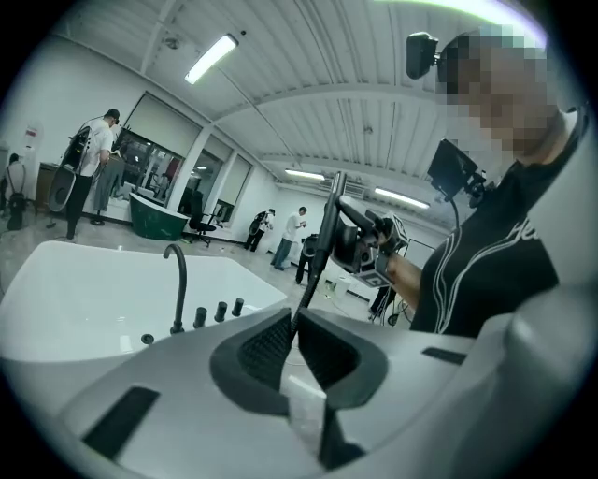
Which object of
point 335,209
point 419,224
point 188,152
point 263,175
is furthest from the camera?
point 263,175

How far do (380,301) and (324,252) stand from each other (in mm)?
3125

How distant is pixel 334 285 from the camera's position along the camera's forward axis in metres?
3.399

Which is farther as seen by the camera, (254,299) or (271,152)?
(271,152)

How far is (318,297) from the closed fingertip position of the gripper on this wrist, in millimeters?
2683

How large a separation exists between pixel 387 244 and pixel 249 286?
106.6 centimetres

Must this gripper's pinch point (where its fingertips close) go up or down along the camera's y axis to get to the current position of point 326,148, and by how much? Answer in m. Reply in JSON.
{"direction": "up", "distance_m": 1.777}

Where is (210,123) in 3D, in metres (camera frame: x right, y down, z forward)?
(-1.851, -2.505, 2.221)

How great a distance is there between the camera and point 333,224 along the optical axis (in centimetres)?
21.7

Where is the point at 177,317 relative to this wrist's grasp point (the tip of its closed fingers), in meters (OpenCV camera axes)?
(-0.367, 0.181, 0.203)

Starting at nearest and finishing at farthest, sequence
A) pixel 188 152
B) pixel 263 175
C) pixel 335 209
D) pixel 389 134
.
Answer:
1. pixel 335 209
2. pixel 389 134
3. pixel 188 152
4. pixel 263 175

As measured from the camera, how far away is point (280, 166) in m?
3.701

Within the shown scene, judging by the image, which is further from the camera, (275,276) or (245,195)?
(245,195)

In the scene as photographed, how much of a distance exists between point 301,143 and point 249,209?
2.432 metres

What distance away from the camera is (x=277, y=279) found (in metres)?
2.685

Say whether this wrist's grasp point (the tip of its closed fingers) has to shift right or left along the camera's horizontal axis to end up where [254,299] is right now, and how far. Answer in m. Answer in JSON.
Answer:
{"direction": "left", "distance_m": 0.334}

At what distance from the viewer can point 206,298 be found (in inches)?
37.59

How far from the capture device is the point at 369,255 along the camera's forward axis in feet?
0.724

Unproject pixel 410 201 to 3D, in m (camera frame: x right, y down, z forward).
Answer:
(2.175, -0.728, 2.221)

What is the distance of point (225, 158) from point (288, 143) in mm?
1619

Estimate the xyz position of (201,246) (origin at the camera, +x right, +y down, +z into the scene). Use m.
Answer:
(-1.955, 0.142, 2.559)

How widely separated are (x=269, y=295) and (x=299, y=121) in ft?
8.116

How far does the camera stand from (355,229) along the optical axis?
0.253 meters

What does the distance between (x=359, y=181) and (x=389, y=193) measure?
878mm

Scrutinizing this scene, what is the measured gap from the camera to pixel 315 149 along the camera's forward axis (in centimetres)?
250.8

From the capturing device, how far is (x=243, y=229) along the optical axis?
4.175 metres

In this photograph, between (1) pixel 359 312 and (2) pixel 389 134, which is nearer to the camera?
(2) pixel 389 134
